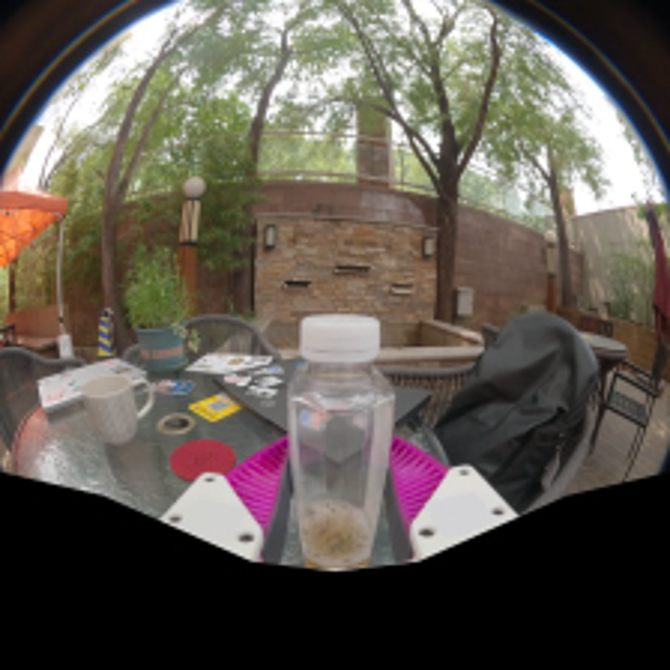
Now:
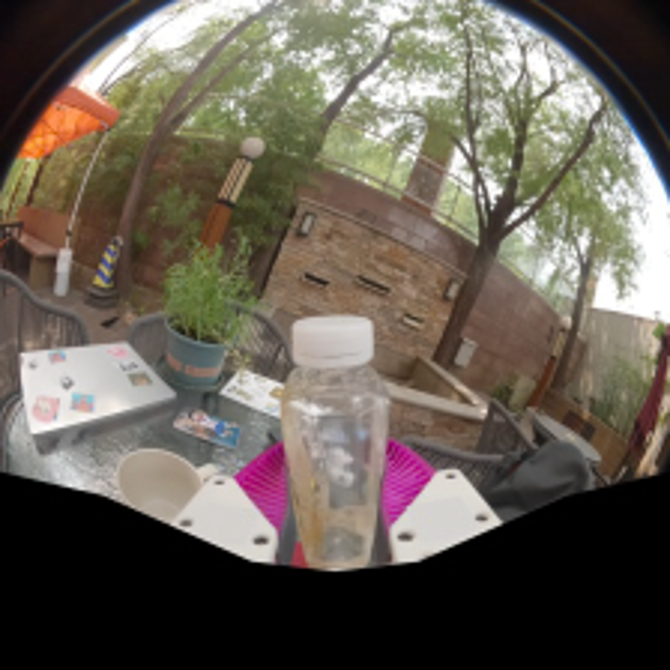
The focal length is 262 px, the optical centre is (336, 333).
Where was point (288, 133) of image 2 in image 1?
[222, 162]
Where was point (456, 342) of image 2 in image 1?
[451, 294]
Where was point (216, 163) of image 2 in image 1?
[169, 212]
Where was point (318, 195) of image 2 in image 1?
[272, 207]
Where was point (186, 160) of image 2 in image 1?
[142, 219]
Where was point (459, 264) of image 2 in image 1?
[426, 221]
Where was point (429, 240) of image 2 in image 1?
[390, 210]
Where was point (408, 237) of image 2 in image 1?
[369, 214]
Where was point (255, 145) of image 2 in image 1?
[196, 184]
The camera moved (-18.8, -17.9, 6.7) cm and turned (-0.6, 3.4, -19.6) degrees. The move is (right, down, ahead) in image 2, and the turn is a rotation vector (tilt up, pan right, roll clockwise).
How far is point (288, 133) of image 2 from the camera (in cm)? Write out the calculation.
Same point in image 1: (222, 162)
Lens distortion: too large to triangulate
Depth by eye ≈ 219.8 cm
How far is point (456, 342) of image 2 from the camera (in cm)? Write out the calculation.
Same point in image 1: (451, 294)
Lens distortion: too large to triangulate
Depth by eye ≈ 368.2 cm
